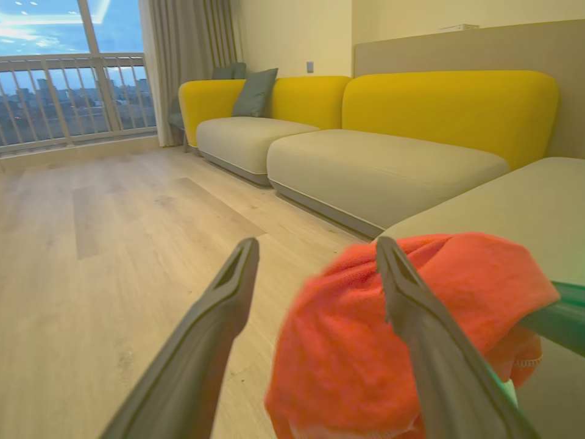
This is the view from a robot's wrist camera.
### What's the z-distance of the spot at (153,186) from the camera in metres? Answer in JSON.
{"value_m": 2.27}

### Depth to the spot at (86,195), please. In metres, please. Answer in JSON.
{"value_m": 2.18}

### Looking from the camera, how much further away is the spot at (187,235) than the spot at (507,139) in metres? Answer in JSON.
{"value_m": 0.32}

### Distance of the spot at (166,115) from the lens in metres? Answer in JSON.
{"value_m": 3.54}

